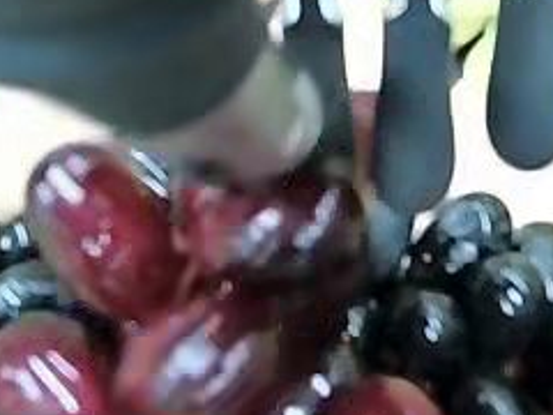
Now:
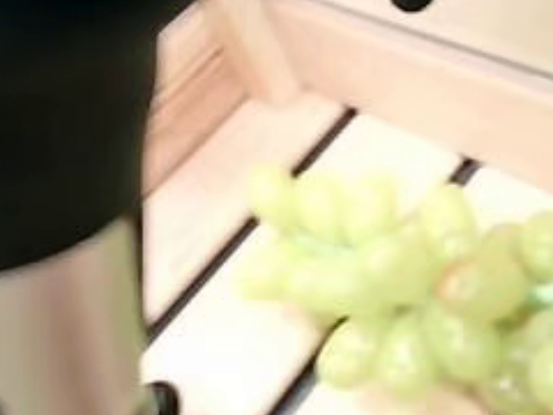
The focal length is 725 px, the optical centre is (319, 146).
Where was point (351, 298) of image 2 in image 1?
out of view
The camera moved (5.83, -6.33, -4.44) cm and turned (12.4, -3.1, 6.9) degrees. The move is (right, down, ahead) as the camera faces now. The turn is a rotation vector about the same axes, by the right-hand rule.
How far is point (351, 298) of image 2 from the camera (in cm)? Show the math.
Match in image 1: out of view, so can't triangulate
Estimated depth ~ 26.8 cm
